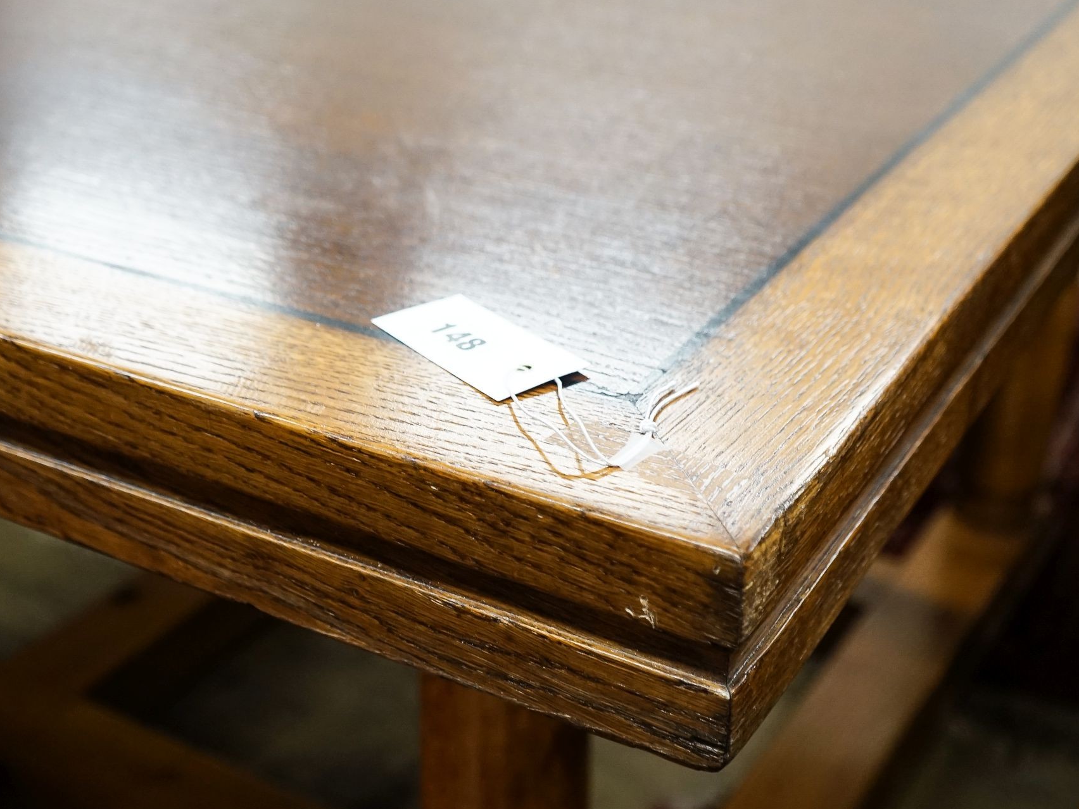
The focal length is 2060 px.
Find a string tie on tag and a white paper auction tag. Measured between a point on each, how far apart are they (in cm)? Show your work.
String tie on tag: pixel (599, 458), depth ≈ 61.5 cm
White paper auction tag: pixel (479, 346), depth ≈ 66.7 cm
Offset across the image ≈ 5.3 cm
Depth offset = 66.7 - 61.5 = 5.2 cm
Distance = √(offset across the image² + depth offset²) = √(5.3² + 5.2²) = 7.4 cm
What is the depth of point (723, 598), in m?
0.586
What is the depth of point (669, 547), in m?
0.586
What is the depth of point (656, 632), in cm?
60.4
